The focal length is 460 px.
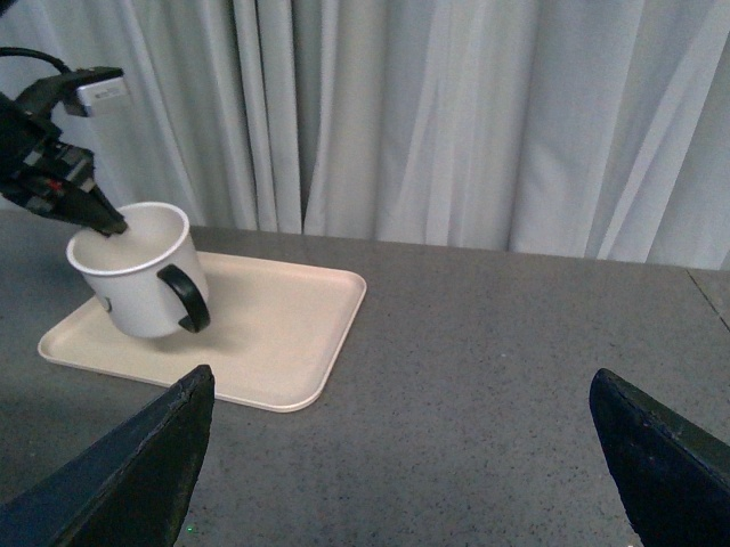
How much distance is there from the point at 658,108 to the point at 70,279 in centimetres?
73.1

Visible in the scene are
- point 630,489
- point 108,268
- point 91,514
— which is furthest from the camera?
point 108,268

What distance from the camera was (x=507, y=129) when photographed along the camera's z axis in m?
0.570

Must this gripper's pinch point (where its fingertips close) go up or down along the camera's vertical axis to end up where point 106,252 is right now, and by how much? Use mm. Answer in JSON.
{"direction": "up", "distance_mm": 48}

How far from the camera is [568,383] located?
0.427 m

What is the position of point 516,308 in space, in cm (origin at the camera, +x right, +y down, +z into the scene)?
(17.6, 3.4, 52.9)

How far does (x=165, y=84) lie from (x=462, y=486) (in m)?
0.602

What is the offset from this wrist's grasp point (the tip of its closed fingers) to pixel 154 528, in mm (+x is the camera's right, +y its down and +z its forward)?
(-44, 20, -23)

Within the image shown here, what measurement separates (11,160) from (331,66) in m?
0.333

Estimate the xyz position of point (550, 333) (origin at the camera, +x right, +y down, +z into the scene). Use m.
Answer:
(0.200, 0.059, 0.490)

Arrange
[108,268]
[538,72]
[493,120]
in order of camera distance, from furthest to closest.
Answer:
1. [493,120]
2. [538,72]
3. [108,268]

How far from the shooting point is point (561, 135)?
52.1 centimetres

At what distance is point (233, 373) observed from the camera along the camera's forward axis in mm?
441

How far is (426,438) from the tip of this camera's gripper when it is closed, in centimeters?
29.9

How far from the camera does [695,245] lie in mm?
570

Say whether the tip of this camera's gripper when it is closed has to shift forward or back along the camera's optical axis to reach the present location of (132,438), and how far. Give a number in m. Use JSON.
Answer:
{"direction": "back", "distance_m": 0.027}

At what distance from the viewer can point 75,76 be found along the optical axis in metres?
0.360

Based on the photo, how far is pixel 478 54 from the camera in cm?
50.2

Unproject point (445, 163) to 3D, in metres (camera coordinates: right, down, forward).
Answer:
(0.101, -0.146, 0.573)

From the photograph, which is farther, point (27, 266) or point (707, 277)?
point (27, 266)

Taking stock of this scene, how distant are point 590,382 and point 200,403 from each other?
42.3 cm

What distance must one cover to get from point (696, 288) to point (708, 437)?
23.70 inches

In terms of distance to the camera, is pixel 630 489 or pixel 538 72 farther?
pixel 538 72

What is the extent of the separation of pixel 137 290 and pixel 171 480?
340 millimetres

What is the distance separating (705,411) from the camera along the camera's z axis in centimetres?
39.5

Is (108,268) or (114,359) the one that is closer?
(108,268)

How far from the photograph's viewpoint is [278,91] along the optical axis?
0.577m
